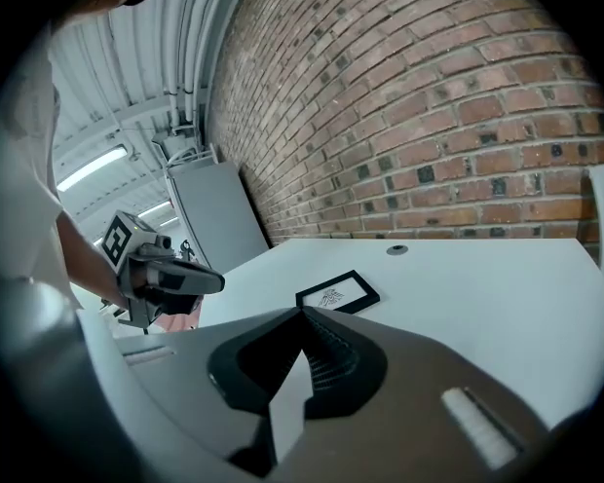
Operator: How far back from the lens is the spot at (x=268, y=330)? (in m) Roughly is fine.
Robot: The spot at (x=268, y=330) sits about 0.07 m away.
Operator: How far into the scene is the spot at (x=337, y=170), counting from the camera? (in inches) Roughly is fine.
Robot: It's 20 in away.
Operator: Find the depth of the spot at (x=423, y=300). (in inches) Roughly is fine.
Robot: About 8 in.
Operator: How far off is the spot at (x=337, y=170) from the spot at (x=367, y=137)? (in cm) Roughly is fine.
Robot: Estimated: 16 cm.
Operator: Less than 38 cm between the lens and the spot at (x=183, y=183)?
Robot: No.
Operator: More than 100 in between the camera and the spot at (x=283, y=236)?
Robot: No.
